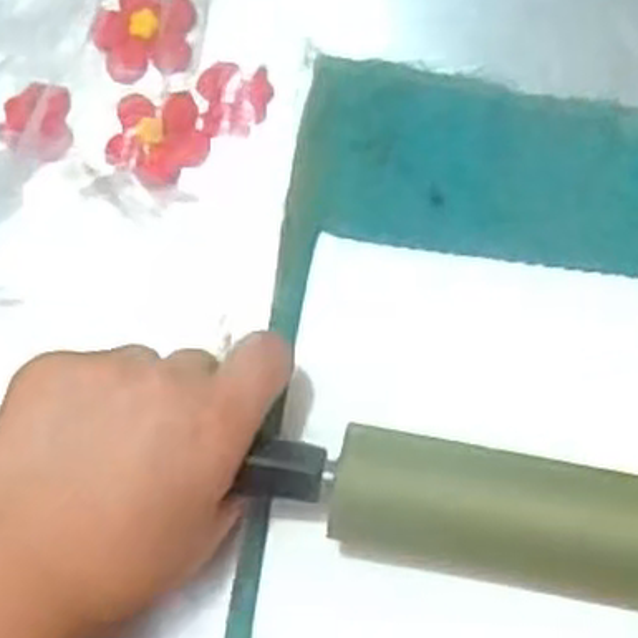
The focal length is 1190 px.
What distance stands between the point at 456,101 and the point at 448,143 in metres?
0.015

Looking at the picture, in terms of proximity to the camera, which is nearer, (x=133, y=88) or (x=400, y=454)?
(x=400, y=454)

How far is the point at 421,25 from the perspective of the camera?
46.8 centimetres

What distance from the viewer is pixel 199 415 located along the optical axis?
0.368 m

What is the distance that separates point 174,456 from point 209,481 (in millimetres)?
15

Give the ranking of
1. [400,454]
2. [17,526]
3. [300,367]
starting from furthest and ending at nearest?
[300,367] → [400,454] → [17,526]

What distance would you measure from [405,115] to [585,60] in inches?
2.78

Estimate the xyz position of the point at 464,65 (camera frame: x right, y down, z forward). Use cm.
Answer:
(5.4, -9.5, 46.4)

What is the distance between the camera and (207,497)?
0.368 metres

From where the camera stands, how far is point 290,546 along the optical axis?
42.8 centimetres

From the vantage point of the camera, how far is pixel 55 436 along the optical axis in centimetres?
35.8

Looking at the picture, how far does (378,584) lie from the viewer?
434mm

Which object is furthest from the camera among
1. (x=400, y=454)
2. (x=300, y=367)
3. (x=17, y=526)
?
(x=300, y=367)

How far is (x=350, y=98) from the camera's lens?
0.451 m

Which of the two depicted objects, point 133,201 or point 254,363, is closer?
point 254,363

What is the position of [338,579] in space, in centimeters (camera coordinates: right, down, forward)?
(0.7, 9.5, 43.0)

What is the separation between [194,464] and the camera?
36.3 centimetres

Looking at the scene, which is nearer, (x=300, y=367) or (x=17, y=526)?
(x=17, y=526)

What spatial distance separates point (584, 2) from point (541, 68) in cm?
3.0

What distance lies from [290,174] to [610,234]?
0.394 ft

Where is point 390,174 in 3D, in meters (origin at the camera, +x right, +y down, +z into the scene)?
(0.026, -0.053, 0.450)

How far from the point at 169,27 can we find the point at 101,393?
16.4 cm

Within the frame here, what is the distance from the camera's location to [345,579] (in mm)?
431
